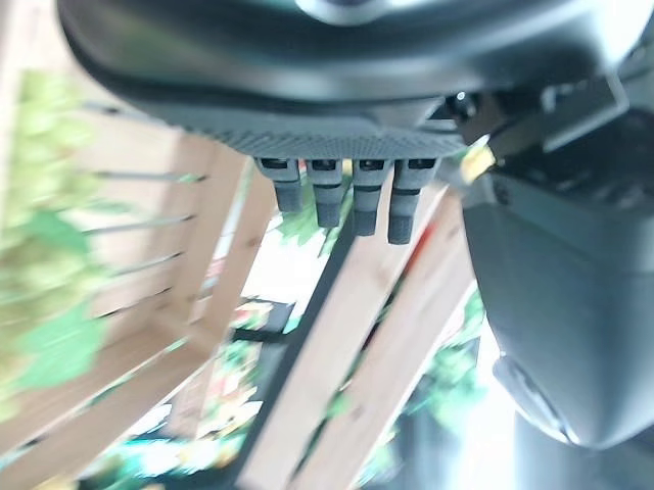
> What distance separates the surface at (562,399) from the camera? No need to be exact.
roughly 3 in
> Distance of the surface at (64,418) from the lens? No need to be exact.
roughly 14 in
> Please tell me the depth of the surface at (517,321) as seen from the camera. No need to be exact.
roughly 3 in
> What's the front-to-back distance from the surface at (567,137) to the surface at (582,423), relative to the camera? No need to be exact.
roughly 1 in
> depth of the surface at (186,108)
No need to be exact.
roughly 2 in
